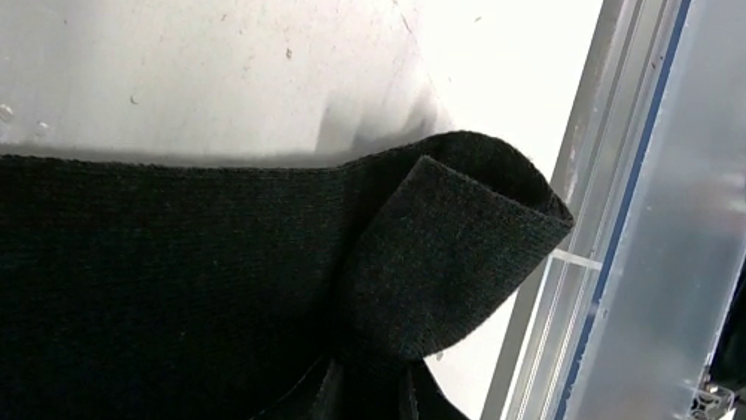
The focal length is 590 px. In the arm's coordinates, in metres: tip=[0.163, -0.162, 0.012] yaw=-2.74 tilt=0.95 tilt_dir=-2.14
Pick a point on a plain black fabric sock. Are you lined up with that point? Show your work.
Plain black fabric sock: pixel (149, 273)
Spot straight below the gripper: (343, 345)
Error right in the image: about -0.054 m
Error up in the image: about 0.038 m
Image right, in the arm's axes = (cos(yaw), sin(yaw)) = (cos(-2.74), sin(-2.74)) = (-0.920, -0.391)
Image up, in the arm's axes = (-sin(yaw), cos(yaw)) = (0.391, -0.920)
Move = error right * image right + error up * image up = -0.054 * (-0.920, -0.391) + 0.038 * (0.391, -0.920) = (0.065, -0.014) m
Goal = tip + move = (0.163, -0.162) + (0.065, -0.014) = (0.228, -0.176) m
Length of the move = sqrt(0.065^2 + (-0.014)^2) = 0.066 m
Lined up (within 0.02 m)? 0.066 >= 0.02, so no
